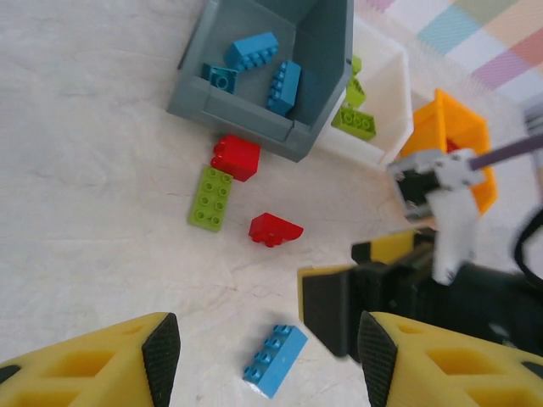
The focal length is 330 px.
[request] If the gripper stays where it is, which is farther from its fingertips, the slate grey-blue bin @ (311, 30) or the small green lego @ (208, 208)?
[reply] slate grey-blue bin
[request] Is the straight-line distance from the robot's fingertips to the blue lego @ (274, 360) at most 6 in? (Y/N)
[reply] N.
